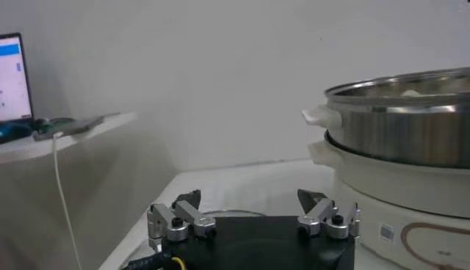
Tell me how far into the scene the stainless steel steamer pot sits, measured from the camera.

233 millimeters

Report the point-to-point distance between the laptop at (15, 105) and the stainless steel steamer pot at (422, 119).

871 millimeters

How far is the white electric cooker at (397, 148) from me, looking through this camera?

257 millimeters

